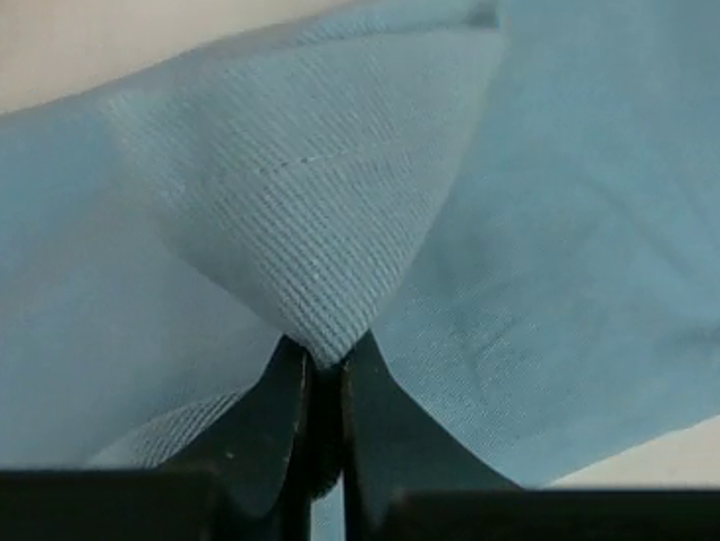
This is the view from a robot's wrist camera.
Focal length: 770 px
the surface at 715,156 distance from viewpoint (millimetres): 383
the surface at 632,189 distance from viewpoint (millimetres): 371
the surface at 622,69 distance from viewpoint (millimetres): 380
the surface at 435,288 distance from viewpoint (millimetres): 352
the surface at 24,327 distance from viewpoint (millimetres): 323
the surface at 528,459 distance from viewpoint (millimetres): 333
